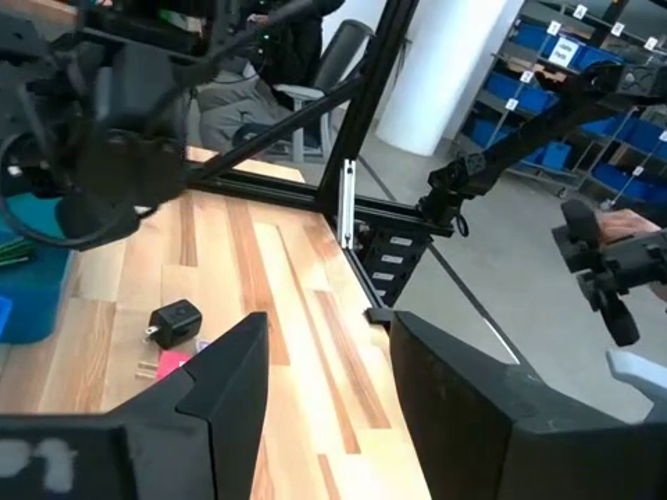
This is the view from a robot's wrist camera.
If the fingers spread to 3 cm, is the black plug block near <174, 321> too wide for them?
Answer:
Yes
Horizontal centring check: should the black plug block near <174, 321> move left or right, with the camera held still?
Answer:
Right
